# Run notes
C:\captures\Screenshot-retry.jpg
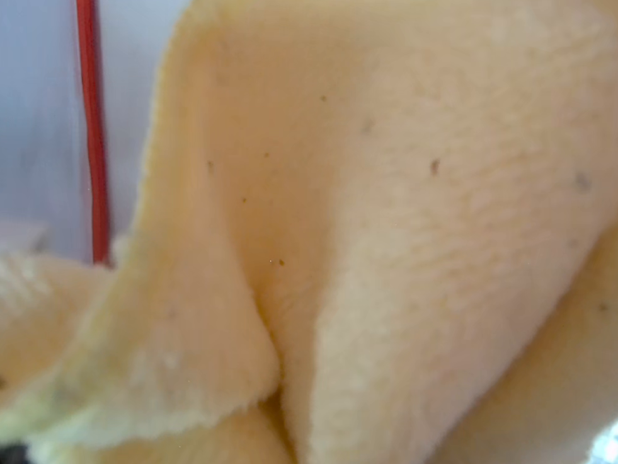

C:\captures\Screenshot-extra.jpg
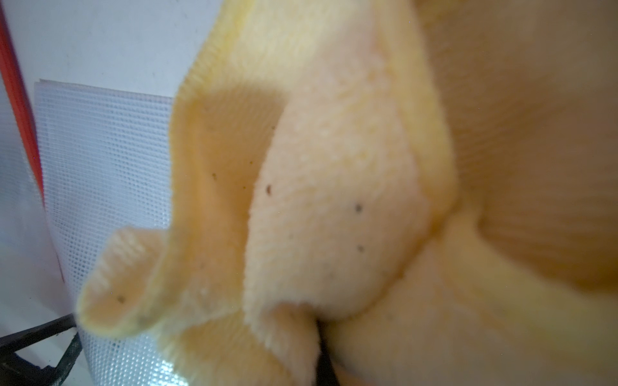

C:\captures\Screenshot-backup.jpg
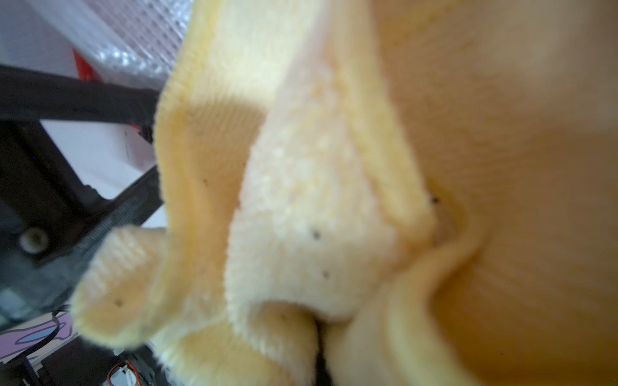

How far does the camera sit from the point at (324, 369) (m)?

0.071 m.

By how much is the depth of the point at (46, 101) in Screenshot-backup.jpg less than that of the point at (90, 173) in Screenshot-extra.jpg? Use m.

0.075 m.

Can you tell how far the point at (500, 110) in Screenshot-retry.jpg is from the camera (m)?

0.063 m.

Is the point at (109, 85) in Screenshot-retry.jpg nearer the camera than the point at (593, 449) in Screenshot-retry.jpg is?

No.

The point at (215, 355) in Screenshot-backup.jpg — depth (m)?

0.063 m.

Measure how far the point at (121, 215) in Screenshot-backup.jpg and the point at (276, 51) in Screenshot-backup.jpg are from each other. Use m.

0.076 m.

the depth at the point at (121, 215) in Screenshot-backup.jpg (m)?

0.079 m.

